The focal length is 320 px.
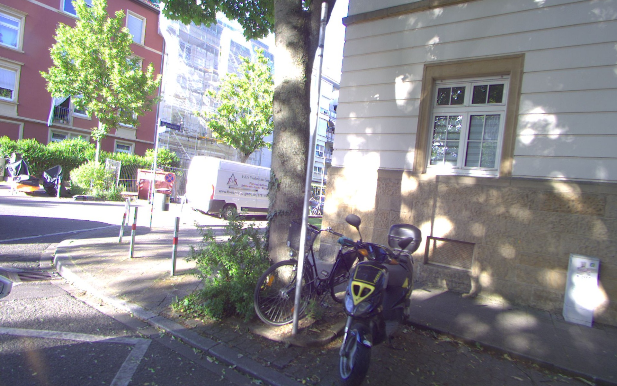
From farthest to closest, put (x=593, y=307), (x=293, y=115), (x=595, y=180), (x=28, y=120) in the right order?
(x=28, y=120)
(x=595, y=180)
(x=593, y=307)
(x=293, y=115)

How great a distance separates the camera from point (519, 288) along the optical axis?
5.11 metres

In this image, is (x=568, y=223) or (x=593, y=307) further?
(x=568, y=223)

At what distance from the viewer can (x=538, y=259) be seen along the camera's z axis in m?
4.99

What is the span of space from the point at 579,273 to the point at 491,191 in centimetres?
161

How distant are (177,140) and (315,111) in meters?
26.6

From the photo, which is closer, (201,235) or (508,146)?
(508,146)

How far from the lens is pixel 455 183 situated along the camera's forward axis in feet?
18.4

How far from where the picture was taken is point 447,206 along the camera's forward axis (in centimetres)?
567

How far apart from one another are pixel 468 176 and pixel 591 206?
172 cm

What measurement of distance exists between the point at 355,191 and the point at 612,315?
4.34 meters

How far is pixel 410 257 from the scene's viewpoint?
148 inches

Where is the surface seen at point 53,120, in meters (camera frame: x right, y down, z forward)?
(-17.71, -5.38, 21.92)

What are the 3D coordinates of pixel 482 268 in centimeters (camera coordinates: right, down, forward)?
(293, 109, 538)

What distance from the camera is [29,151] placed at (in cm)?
1791

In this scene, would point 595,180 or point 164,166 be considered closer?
point 595,180

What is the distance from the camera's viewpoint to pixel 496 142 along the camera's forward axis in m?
5.60

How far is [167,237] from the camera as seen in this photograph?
802cm

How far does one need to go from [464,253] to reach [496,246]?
1.82ft

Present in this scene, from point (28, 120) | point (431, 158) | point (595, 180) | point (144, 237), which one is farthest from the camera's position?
point (28, 120)

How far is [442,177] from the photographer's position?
5714 mm

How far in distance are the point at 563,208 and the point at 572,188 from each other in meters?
0.32

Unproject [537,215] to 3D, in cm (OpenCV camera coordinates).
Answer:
(359, 21, 500)
